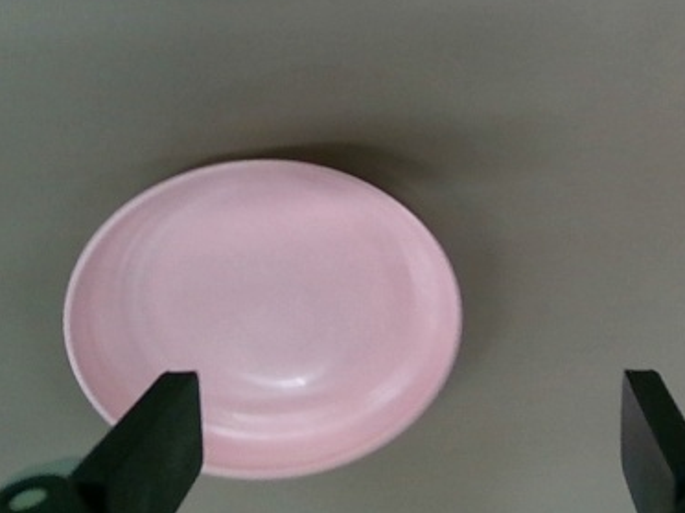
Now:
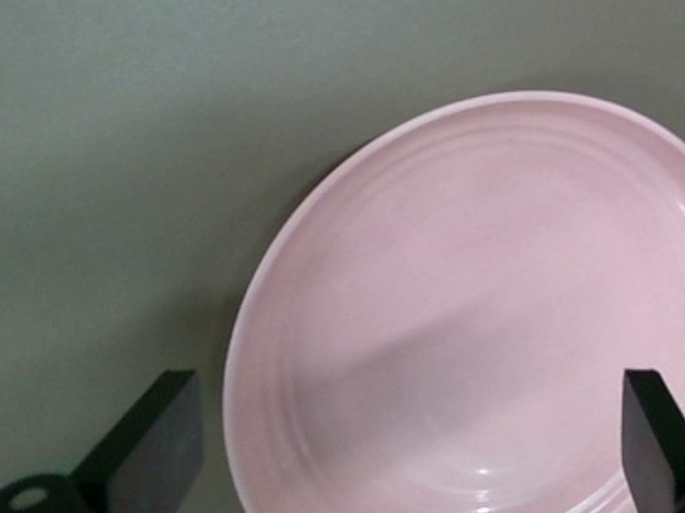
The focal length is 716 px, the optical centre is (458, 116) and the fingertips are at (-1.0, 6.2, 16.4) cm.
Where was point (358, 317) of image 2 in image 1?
[169, 265]
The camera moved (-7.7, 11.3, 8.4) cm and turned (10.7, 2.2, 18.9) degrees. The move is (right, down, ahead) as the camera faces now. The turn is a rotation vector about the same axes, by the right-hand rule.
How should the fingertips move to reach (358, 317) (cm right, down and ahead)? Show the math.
Match in image 1: (169, 265)
Lens distortion: small
Corrected for the turn = (169, 265) rotated by (-10.7, -2.2, -18.9) degrees = (208, 514)
Disparity in y = 514 - 317 = 197 px
Pixels from centre = 514 - 116 = 398 px
Depth = (focal length * move down - pixels from centre * move ahead) / disparity = (716 * 11.3 - 398 * 8.4) / 197 = (8090.8 - 3343.2) / 197 = 4747.6 / 197 = 24.1 cm
Right of the camera = (x - centre x) * depth / focal length = (358 - 458) * 24.1 / 716 = -3.4 cm
Down from the camera = (y - centre y) * depth / focal length = (317 - 116) * 24.1 / 716 = 6.8 cm
From the fingertips = (right, down, depth) - fingertips = (-3.4, 6.8, 24.1) - (-1.0, 6.2, 16.4) = (-2.4, 0.6, 7.7) cm
Would closing now pinch that exact spot? no
